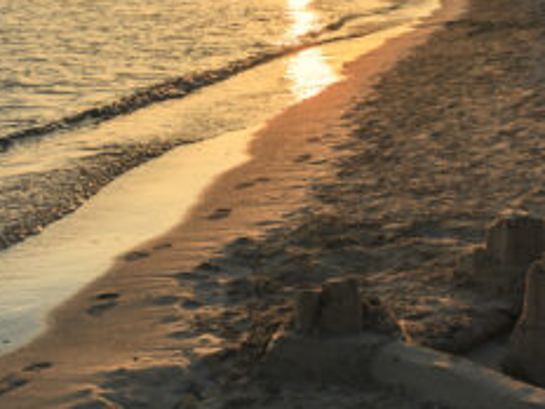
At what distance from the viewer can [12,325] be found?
5666 mm

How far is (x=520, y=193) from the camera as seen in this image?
723 centimetres

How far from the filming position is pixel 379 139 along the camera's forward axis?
10.2 metres

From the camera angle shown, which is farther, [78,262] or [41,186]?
[41,186]

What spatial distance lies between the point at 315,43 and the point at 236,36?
12.8 feet

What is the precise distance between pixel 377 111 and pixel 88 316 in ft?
23.6

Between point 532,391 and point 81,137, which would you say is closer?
point 532,391

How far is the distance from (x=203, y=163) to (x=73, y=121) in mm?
4194

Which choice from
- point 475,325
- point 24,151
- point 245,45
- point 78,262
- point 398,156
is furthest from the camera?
point 245,45

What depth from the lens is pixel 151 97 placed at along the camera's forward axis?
15.9 meters

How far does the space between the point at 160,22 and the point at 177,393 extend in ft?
96.1

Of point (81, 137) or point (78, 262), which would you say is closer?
point (78, 262)

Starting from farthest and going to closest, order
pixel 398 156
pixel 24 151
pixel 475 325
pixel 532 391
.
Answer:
pixel 24 151 → pixel 398 156 → pixel 475 325 → pixel 532 391

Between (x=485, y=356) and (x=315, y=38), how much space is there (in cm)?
2147

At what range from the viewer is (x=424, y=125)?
10640 millimetres

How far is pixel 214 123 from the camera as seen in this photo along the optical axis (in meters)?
13.2

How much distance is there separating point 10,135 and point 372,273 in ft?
26.6

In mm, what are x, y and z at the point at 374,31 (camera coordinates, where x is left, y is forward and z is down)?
(-2875, 25538, -4902)

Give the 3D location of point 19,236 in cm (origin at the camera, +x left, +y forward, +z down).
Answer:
(221, 776, 28)

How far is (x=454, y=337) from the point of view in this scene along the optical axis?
475 centimetres

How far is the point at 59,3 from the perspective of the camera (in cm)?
4568

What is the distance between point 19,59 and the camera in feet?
70.6

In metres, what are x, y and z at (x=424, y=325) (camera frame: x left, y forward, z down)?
(-0.80, 4.84, 0.64)
